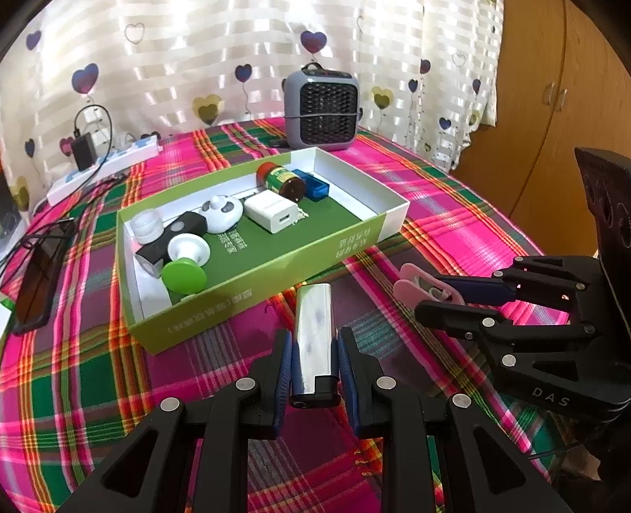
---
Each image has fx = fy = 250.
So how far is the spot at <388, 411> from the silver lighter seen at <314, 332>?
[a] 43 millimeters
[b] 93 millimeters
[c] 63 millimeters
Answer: [c]
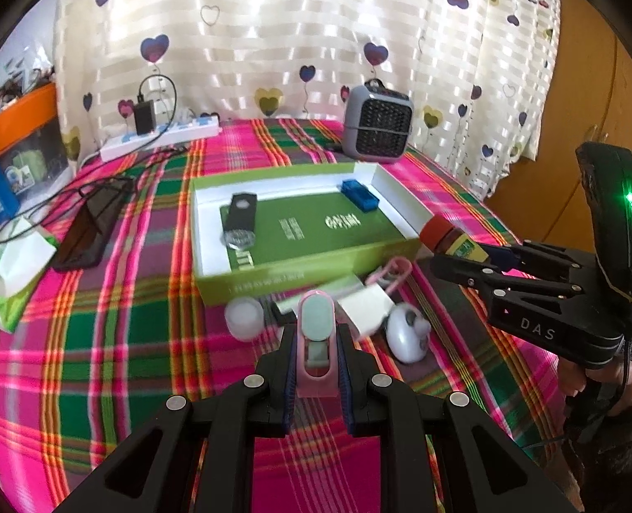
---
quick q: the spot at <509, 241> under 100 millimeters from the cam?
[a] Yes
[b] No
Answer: [b]
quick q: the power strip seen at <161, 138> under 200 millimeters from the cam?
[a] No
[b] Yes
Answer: [a]
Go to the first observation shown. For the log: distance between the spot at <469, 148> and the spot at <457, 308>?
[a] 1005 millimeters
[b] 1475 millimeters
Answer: [a]
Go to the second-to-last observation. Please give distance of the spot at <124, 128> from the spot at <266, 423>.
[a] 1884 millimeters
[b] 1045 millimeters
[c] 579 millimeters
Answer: [c]
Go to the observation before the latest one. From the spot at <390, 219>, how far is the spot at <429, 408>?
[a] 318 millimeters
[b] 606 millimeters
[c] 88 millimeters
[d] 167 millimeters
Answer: [d]
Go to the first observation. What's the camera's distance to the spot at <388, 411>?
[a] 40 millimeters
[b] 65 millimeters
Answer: [b]
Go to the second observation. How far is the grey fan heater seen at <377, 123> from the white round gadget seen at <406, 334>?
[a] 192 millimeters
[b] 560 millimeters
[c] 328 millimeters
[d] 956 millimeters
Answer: [c]
